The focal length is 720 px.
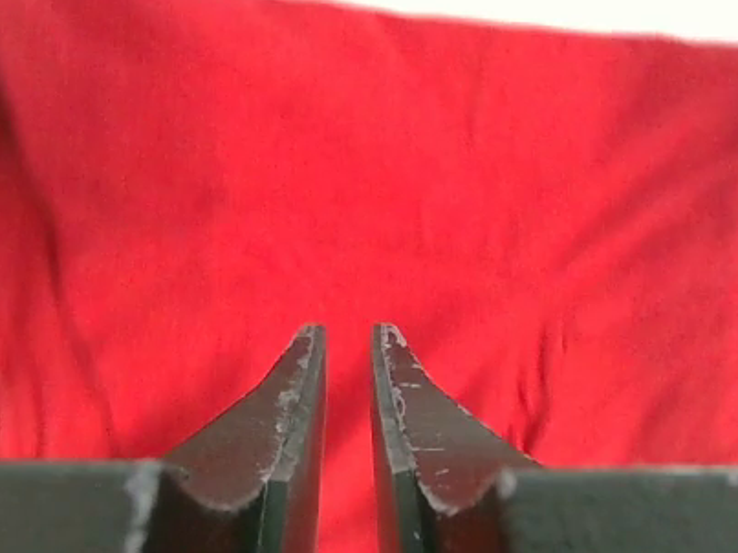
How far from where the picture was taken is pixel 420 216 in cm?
27.2

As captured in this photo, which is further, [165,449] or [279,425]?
[165,449]

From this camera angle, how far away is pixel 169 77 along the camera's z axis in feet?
0.70

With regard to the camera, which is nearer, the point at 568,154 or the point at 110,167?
the point at 110,167

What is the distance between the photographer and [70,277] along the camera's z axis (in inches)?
8.33

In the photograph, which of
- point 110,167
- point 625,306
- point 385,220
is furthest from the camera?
point 625,306

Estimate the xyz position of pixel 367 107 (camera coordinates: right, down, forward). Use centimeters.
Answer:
(-0.1, -6.0, 25.1)

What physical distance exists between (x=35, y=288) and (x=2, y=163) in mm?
37

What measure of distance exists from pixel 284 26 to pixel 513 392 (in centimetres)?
18.3

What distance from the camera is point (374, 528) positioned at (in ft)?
0.95

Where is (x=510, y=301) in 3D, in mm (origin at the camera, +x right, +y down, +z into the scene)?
(59, 10, 303)

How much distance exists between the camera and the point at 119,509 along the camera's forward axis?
3.3 centimetres

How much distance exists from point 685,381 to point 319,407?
32.7 cm

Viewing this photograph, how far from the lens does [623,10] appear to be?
1.011ft

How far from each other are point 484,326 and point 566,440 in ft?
0.28

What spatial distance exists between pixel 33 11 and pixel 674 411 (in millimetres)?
350

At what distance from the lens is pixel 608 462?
364 mm

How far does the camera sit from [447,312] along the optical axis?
0.941ft

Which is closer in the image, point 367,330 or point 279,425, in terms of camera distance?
point 279,425

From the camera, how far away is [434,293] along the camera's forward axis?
282 millimetres

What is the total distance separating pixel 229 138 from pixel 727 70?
0.843 feet

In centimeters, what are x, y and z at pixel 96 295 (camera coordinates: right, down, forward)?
(-8.3, 0.6, 21.6)

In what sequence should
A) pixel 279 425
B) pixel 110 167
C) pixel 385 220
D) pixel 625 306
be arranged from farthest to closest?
1. pixel 625 306
2. pixel 385 220
3. pixel 110 167
4. pixel 279 425
